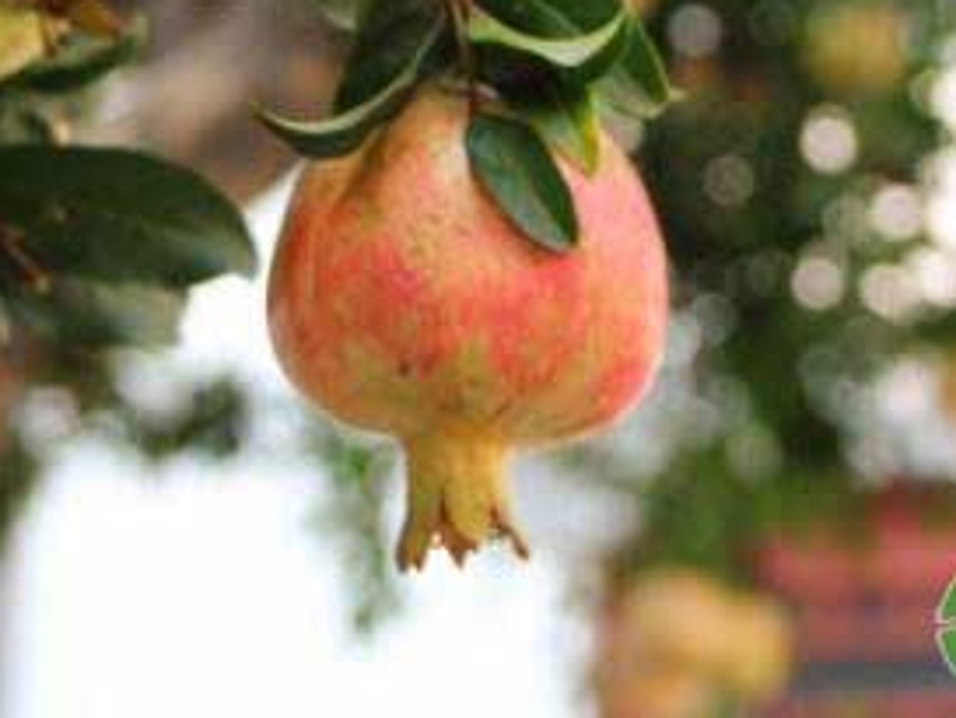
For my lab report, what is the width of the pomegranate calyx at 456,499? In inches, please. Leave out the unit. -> 0.7
